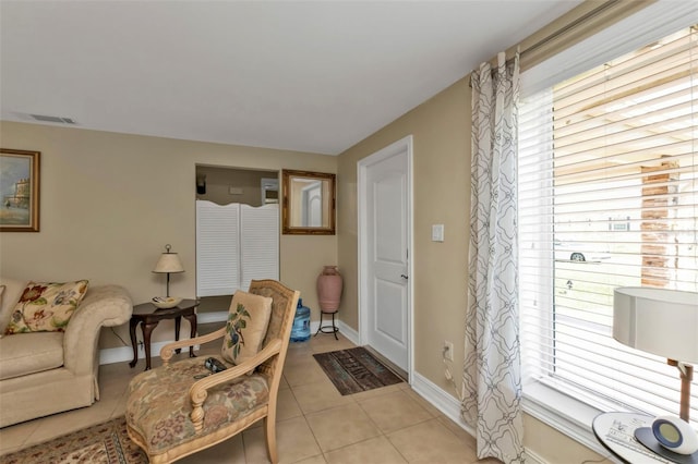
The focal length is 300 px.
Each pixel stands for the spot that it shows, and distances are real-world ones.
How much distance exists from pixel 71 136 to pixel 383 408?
3834 mm

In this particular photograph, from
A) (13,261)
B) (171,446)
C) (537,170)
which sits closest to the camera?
(171,446)

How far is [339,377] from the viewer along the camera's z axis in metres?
2.77

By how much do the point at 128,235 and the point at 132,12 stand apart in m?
2.42

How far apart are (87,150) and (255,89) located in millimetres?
2101

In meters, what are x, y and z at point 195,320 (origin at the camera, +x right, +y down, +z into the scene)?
(-1.53, 0.89, 3.03)

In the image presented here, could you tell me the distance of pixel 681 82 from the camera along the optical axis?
3.84 feet

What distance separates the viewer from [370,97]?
239 cm

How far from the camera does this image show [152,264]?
329cm

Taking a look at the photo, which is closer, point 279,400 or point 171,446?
point 171,446

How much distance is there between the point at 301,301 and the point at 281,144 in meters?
1.97

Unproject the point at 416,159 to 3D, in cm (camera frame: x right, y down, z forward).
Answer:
(56, -61, 255)

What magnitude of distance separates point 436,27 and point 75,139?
3.48 metres

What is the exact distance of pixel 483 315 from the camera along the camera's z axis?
177 cm

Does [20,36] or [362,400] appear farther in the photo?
[362,400]

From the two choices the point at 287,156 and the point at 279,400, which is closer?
the point at 279,400

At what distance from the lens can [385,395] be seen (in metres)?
2.46

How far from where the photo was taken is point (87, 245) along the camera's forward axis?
3051 mm

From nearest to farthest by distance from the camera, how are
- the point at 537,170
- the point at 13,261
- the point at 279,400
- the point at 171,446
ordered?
the point at 171,446 → the point at 537,170 → the point at 279,400 → the point at 13,261

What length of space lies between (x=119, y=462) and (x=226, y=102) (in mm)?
2511

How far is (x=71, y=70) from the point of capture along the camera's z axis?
1978 mm

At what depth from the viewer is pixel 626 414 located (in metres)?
1.22

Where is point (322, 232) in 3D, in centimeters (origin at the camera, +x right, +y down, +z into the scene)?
(-36, 1, 406)
